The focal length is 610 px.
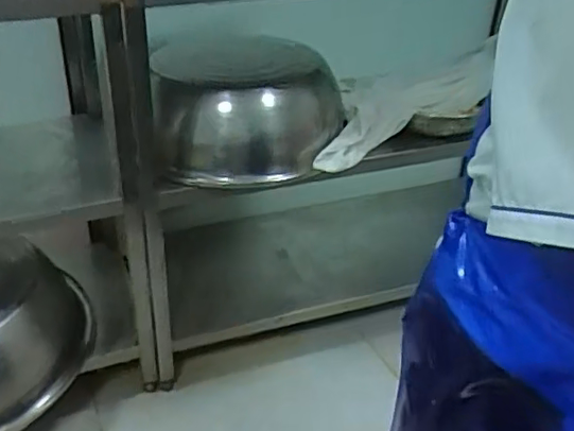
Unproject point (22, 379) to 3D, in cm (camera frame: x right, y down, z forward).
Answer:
(-61.3, 38.1, 138.7)

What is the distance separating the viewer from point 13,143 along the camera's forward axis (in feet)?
4.984

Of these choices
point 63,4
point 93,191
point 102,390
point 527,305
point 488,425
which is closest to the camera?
point 527,305

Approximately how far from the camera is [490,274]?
2.030 feet

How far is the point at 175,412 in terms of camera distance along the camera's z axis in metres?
1.626

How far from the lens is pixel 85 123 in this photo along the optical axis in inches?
67.03

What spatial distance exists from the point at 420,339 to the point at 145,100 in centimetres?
88.8

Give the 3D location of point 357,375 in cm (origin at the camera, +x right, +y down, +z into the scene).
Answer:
(19.2, 44.4, 174.6)

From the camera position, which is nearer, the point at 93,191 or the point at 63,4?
the point at 63,4

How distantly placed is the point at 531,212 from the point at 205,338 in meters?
1.283

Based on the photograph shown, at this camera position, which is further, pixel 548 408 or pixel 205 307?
pixel 205 307

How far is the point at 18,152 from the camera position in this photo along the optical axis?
151.2 cm

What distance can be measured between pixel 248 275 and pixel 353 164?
0.571 metres

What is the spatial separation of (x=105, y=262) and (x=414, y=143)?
3.153 feet

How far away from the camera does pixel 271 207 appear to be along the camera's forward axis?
2.061 metres

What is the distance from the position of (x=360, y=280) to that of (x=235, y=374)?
0.449m

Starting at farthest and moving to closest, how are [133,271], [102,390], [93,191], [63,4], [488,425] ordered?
[133,271]
[102,390]
[93,191]
[63,4]
[488,425]

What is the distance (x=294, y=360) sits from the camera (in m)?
1.793

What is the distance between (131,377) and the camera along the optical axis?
5.356 feet

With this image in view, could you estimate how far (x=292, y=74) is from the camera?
149.2 cm

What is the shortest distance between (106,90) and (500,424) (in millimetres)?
1075

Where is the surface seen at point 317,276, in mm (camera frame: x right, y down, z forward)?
(90, 184, 1877)

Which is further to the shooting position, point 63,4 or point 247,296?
point 247,296
